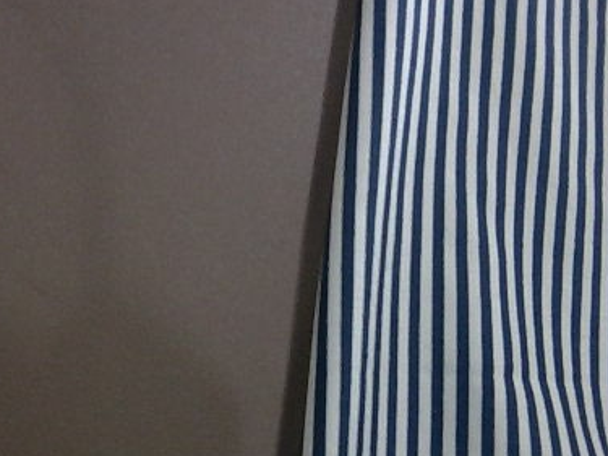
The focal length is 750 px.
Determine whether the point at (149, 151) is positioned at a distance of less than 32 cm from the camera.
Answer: yes
